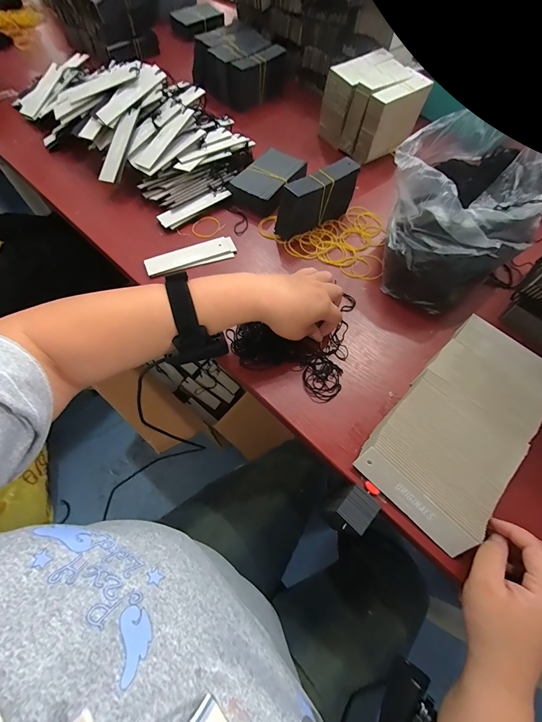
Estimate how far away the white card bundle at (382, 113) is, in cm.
58.0
